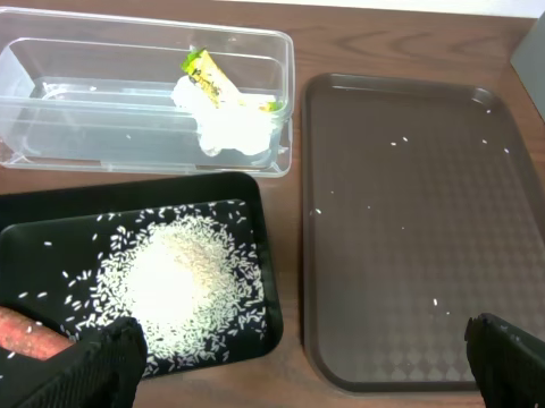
**The orange carrot seen at (1, 324): left or right of the hand?**
left

**Distance from the jaw tips to the orange carrot seen at (1, 324) along the approach axis, in centimeters? Leave out the unit.**
15.9

